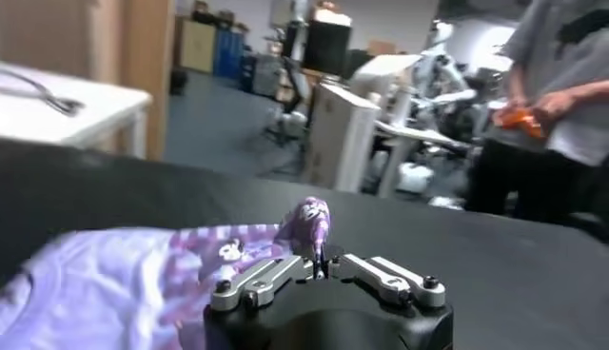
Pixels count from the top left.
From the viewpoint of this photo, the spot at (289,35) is 2.94 metres away.
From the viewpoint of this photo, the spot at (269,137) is 3.67 metres away.
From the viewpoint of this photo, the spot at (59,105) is 0.74 metres away.
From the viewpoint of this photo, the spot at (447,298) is 0.41 metres away.
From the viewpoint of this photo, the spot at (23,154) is 0.50 metres away.
